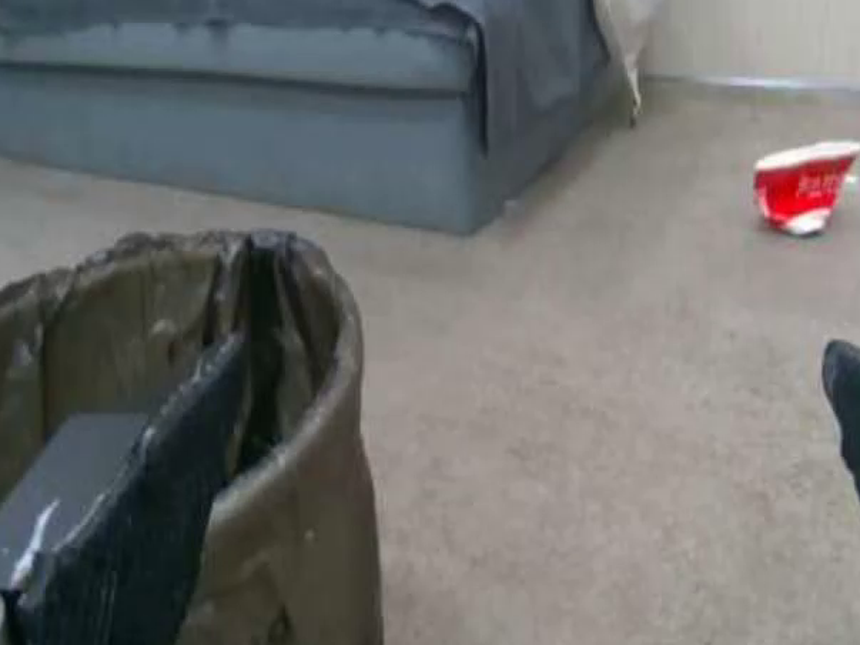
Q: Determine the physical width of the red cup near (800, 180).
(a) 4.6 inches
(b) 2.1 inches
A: a
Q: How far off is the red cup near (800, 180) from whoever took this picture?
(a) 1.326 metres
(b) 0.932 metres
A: b
